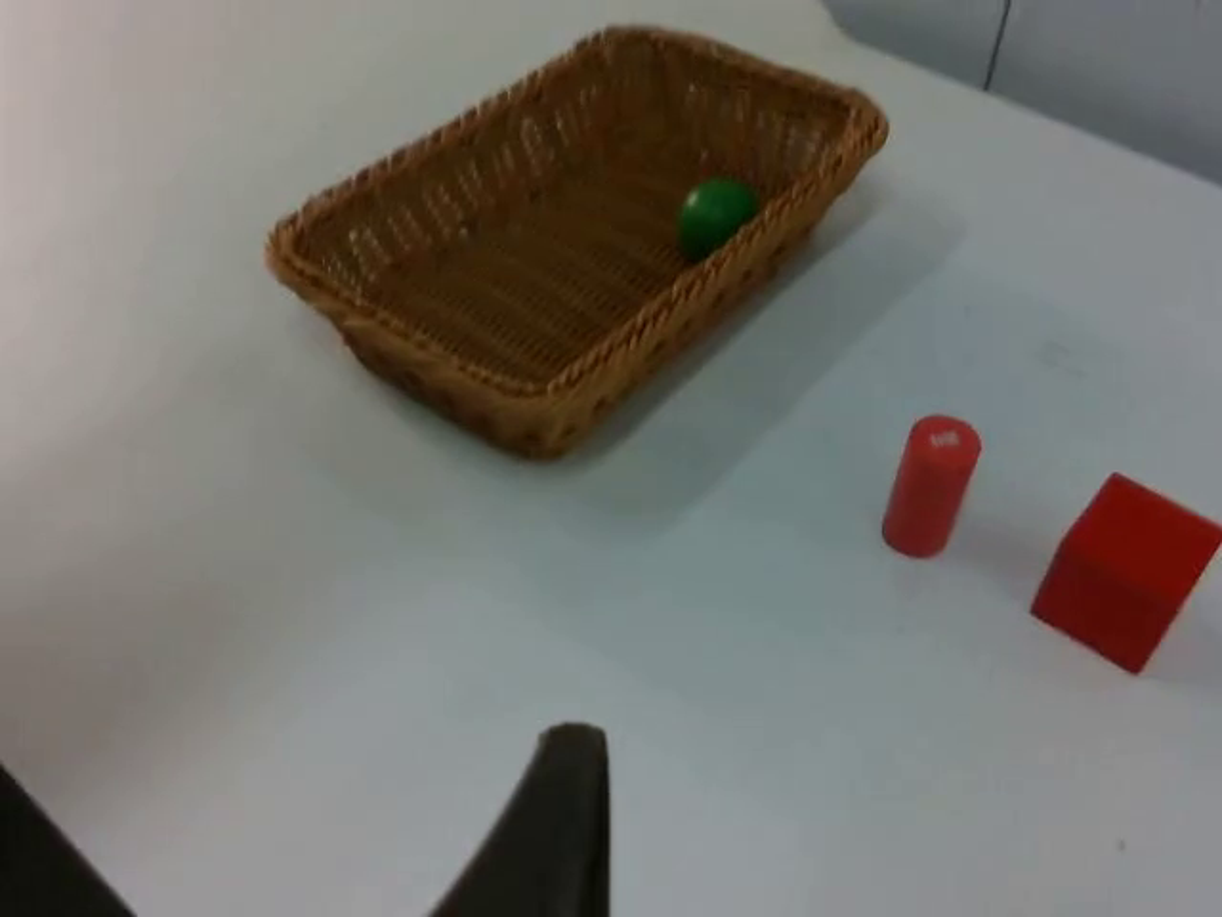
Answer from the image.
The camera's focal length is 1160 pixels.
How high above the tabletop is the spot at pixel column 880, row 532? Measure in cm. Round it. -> 0
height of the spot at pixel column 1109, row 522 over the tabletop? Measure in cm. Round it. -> 5
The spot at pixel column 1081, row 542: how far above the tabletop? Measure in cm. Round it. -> 5
